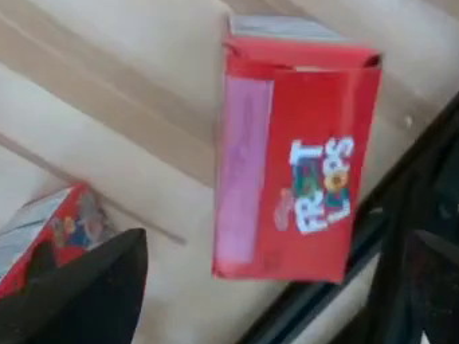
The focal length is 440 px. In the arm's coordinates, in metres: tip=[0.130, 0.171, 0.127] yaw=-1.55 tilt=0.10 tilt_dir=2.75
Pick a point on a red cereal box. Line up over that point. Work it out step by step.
Red cereal box: pixel (298, 151)
Spot straight below the gripper: (274, 211)
Error right in the image ~ 0.006 m
Error up in the image ~ 0.018 m
Image right, in the arm's axes = (cos(yaw), sin(yaw)) = (cos(-1.55), sin(-1.55)) = (0.021, -1.000)
Image up, in the arm's axes = (-sin(yaw), cos(yaw)) = (1.000, 0.021)
Move = error right * image right + error up * image up = 0.006 * (0.021, -1.000) + 0.018 * (1.000, 0.021) = (0.018, -0.006) m
New position = tip + move = (0.130, 0.171) + (0.018, -0.006) = (0.148, 0.165) m
Length of the move = sqrt(0.018**2 + (-0.006)**2) = 0.019 m
Lined up before moving (within 0.02 m)? 0.019 < 0.02, so yes
